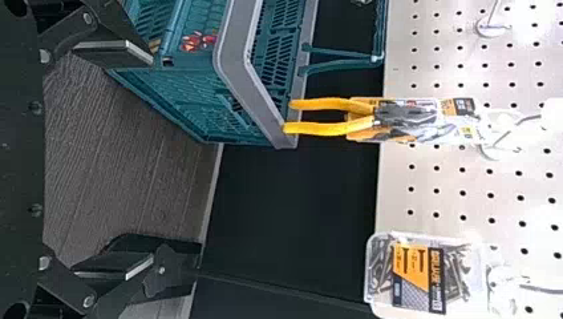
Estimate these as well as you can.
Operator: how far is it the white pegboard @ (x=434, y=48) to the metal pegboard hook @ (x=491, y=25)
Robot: about 7.3 cm
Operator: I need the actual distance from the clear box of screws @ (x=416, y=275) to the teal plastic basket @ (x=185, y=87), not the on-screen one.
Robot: about 29.1 cm
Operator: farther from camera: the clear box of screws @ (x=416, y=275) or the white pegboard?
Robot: the white pegboard
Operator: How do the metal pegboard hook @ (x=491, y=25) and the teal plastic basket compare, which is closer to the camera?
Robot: the teal plastic basket
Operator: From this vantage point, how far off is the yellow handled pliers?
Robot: about 29.5 cm
